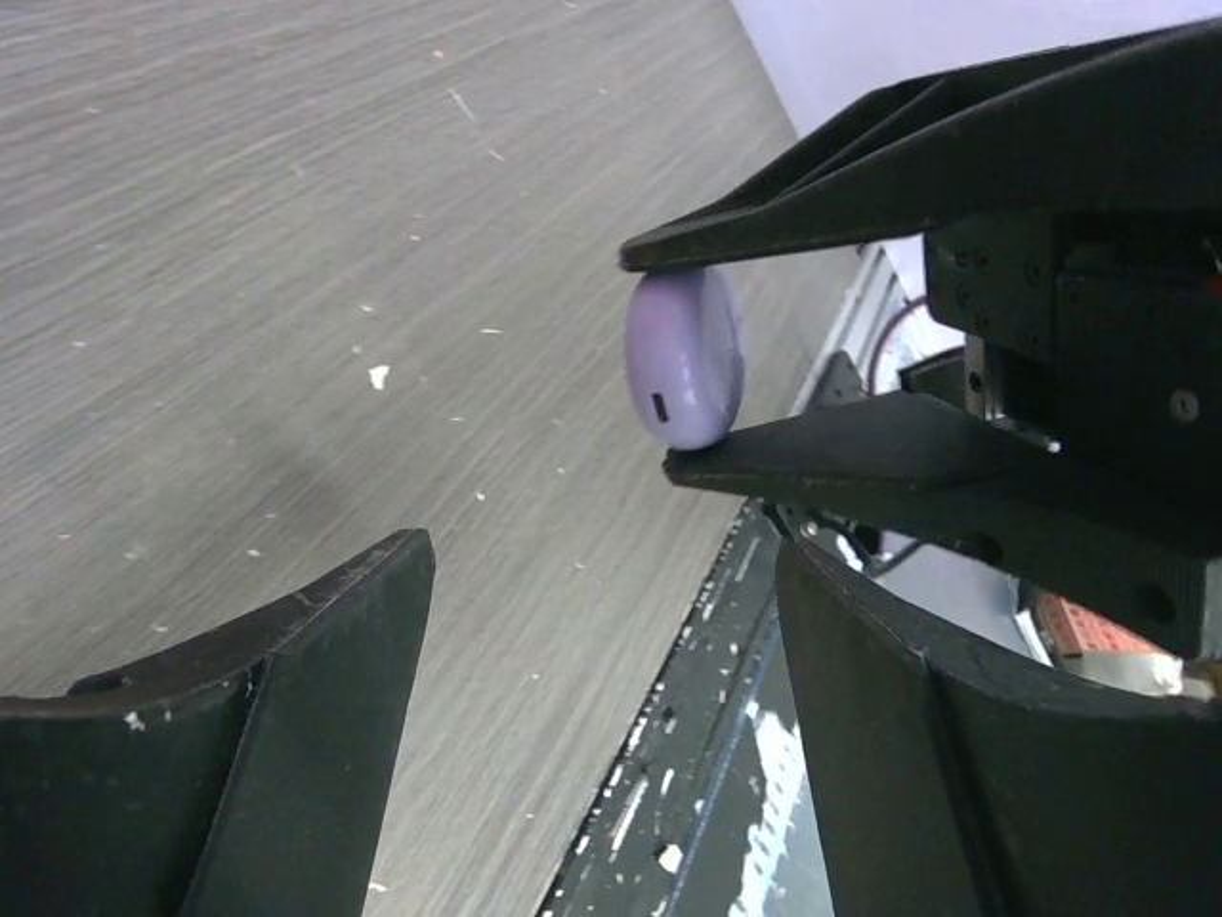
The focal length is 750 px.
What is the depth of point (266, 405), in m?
0.25
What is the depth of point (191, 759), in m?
0.07
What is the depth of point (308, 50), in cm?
29.5
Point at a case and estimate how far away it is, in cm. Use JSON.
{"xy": [686, 358], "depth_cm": 16.9}
